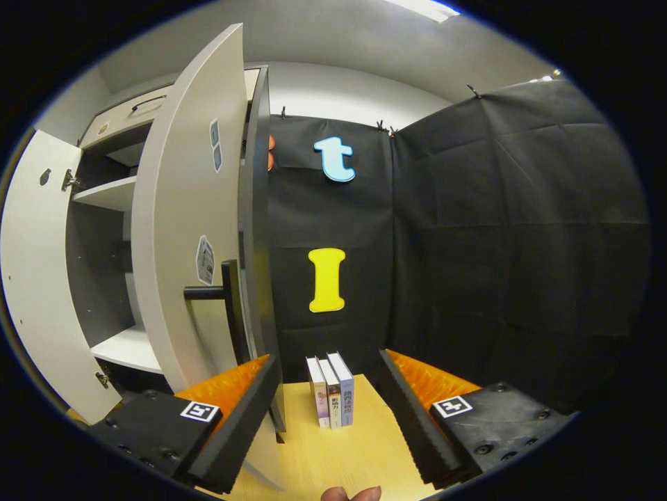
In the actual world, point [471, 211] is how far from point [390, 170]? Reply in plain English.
Roughly 54 cm in a straight line.
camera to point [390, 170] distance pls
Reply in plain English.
109 cm, roughly.
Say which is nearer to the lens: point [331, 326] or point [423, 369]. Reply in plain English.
Point [423, 369] is closest.
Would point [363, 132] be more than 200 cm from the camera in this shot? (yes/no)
No
